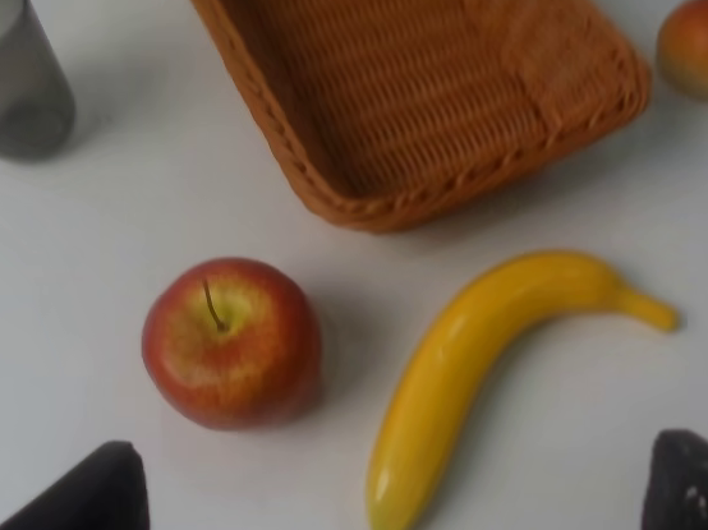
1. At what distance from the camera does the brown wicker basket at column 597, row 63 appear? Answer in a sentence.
From the viewpoint of this photo, the brown wicker basket at column 597, row 63 is 45.3 cm away.
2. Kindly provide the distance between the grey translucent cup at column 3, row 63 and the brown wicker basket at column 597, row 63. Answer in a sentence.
The actual distance between the grey translucent cup at column 3, row 63 and the brown wicker basket at column 597, row 63 is close to 32.5 cm.
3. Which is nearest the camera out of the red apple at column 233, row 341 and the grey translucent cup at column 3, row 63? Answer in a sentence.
The nearer to the camera, of the red apple at column 233, row 341 and the grey translucent cup at column 3, row 63, is the red apple.
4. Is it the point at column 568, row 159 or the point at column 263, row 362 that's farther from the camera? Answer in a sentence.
Of the pair the point at column 568, row 159 and the point at column 263, row 362, the one farther out is the point at column 568, row 159.
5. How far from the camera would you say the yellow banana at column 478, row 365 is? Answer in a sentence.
Relative to the camera, the yellow banana at column 478, row 365 sits at a depth of 38.6 cm.
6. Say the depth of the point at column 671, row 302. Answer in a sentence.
The camera is separated from the point at column 671, row 302 by 43.9 cm.
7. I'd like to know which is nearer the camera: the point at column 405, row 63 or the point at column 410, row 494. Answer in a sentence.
Looking at the point at column 405, row 63 and the point at column 410, row 494, the camera sits closer to the point at column 410, row 494.
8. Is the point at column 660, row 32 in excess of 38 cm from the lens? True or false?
true
